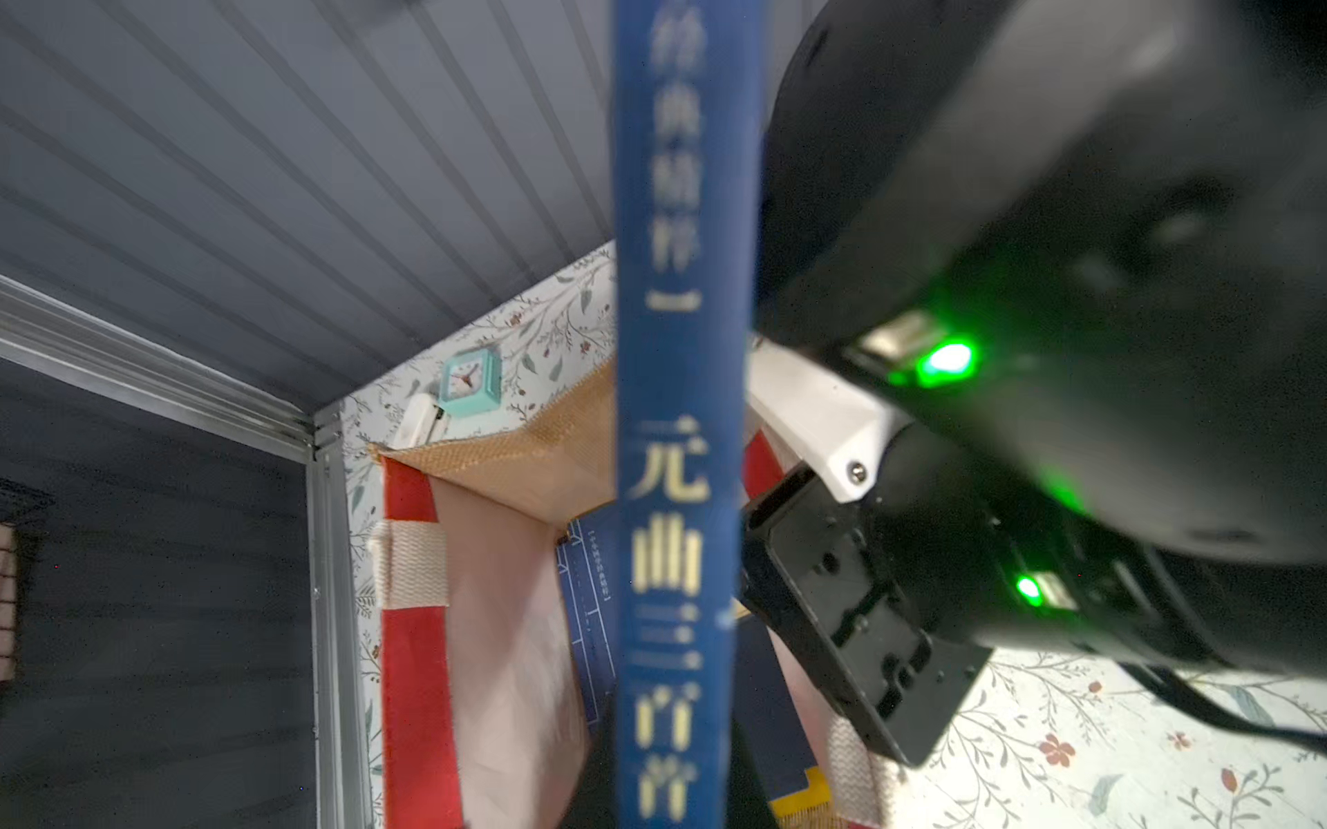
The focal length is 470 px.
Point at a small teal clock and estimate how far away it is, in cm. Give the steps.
Position in the image: (472, 372)
Endpoints: (469, 351), (469, 415)
Size in pixels = 415 − 351 = 64 px
True size ≈ 7.0 cm
Depth = focal length × true size / size in pixels = 470 × 7.0 / 64 = 51.4 cm
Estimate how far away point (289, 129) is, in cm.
38.9
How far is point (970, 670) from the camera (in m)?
0.122
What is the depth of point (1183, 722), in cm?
29.8
